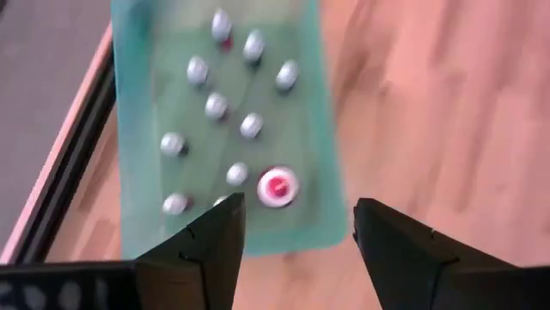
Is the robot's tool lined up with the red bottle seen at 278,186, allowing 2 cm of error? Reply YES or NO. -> NO
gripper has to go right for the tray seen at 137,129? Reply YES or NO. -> NO
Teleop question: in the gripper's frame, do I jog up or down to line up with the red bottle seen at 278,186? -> down
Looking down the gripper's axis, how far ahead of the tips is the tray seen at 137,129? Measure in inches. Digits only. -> 6.3
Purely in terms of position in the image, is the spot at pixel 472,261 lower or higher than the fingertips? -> lower
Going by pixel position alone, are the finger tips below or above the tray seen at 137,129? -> below
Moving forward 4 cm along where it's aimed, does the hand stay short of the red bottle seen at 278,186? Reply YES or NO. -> YES
